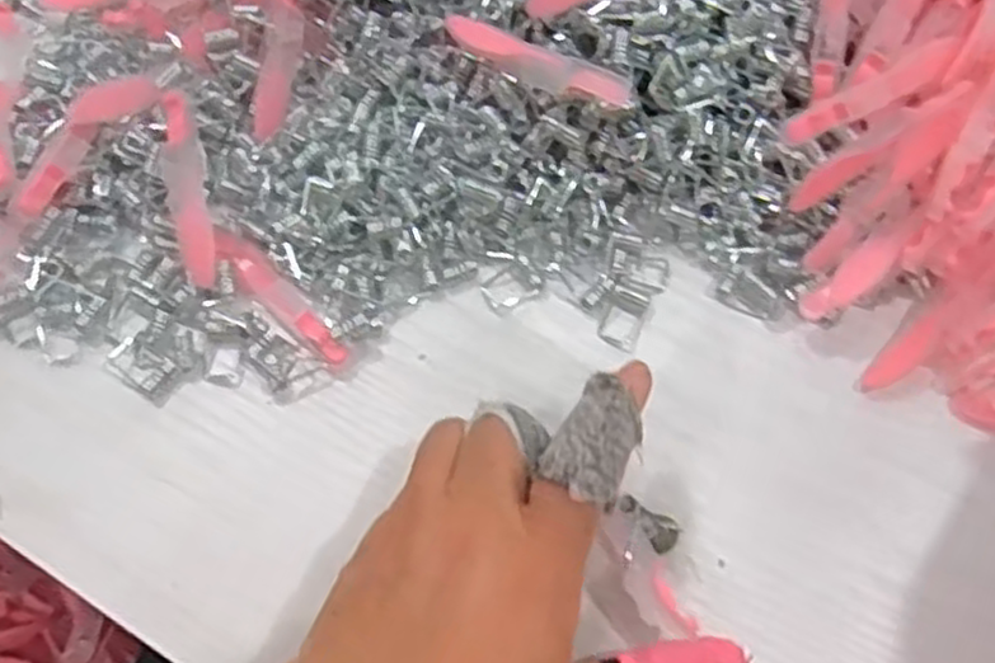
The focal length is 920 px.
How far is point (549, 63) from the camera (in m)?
0.345
